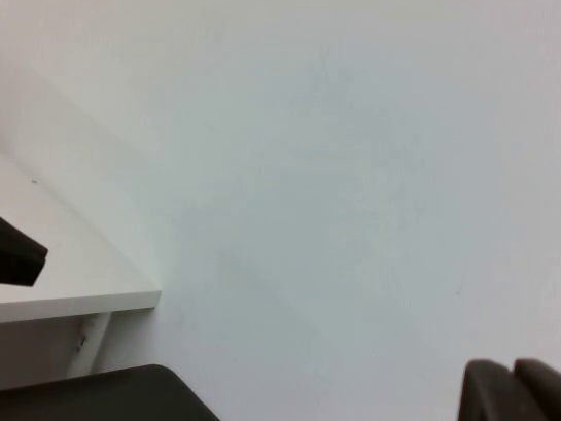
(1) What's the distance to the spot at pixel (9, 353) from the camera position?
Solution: 127.2 centimeters
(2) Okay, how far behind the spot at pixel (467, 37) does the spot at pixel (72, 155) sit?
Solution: 51.5 centimeters
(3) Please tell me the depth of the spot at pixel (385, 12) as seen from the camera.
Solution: 78.3 centimeters
